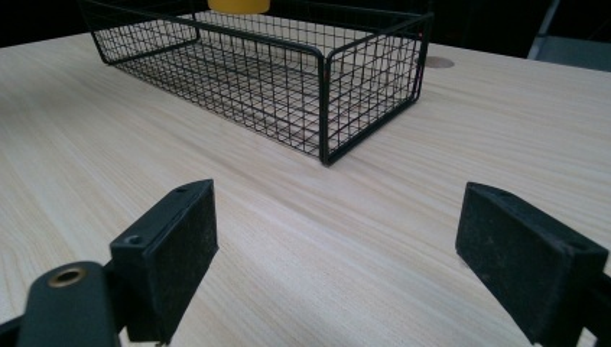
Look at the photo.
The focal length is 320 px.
Input: Checking: how far is the basket at pixel column 325, row 101 from my camera right now? Reply in plain English.
Output: 0.190 m.
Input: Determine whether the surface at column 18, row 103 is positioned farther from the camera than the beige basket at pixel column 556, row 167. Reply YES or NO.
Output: I don't see the beige basket anywhere in the frame.
Input: Which one is more in the foreground, the surface at column 182, row 182 or the surface at column 504, row 71? Reply in plain English.
Output: That's the surface at column 182, row 182.
